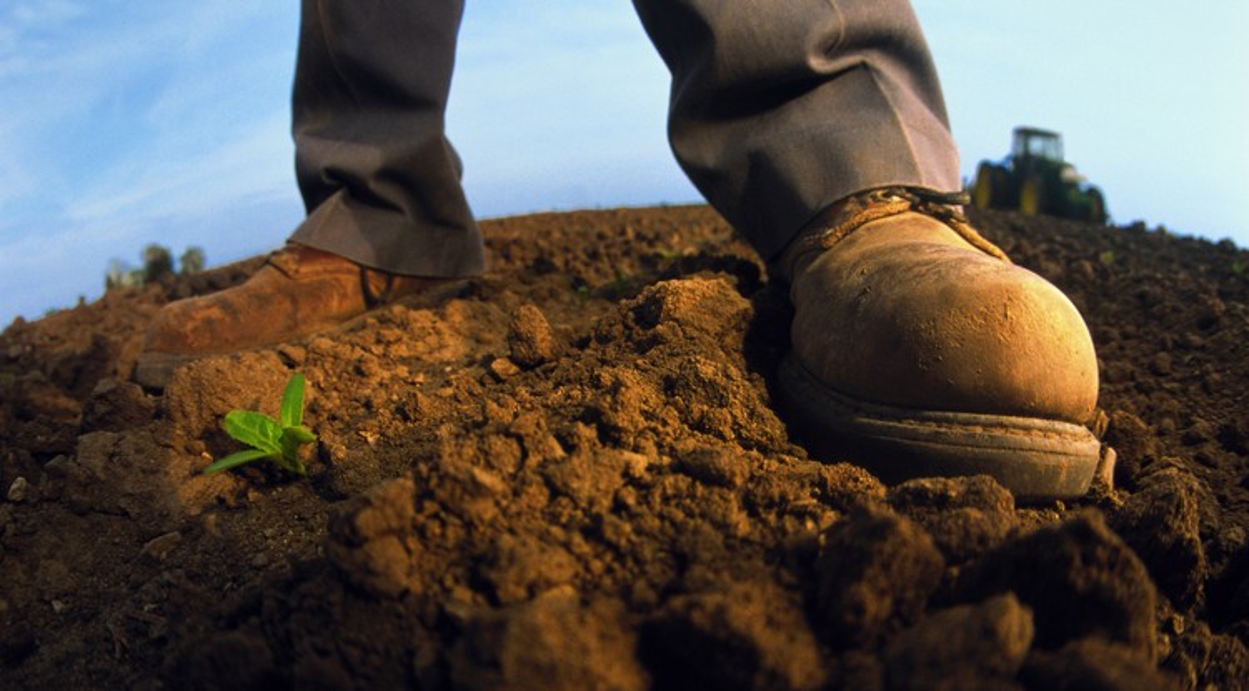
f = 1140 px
Of the boot sole @ (940, 440) and the leather work boot @ (268, 310), the one farther from the camera is the leather work boot.
Along the camera's viewing axis, the green seedling @ (268, 433) is 57 centimetres out.
